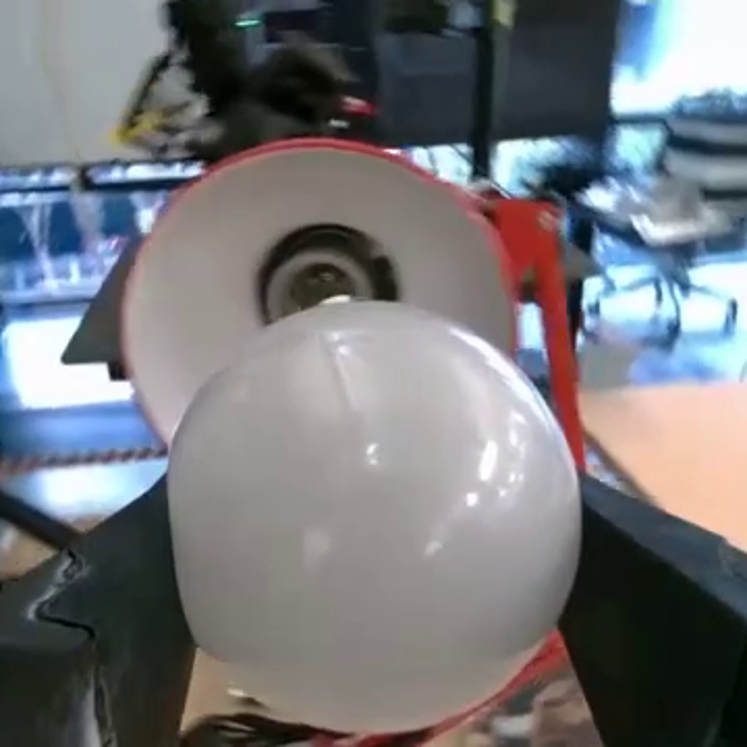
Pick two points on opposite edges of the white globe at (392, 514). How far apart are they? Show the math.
Real size ~ 5.1 cm
Endpoints: (173, 539), (577, 494)
Apparent size = sqrt((577 - 173)**2 + (539 - 494)**2) = 406 px
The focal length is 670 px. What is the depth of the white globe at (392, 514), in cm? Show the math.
Distance = focal length * real size / apparent size = 670 * 5.1 / 406 = 8.4 cm
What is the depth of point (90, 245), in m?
3.086
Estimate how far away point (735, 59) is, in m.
3.206
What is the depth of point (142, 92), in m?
0.403
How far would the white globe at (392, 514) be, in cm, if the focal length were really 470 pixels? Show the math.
Distance = focal length * real size / apparent size = 470 * 5.1 / 406 = 5.9 cm
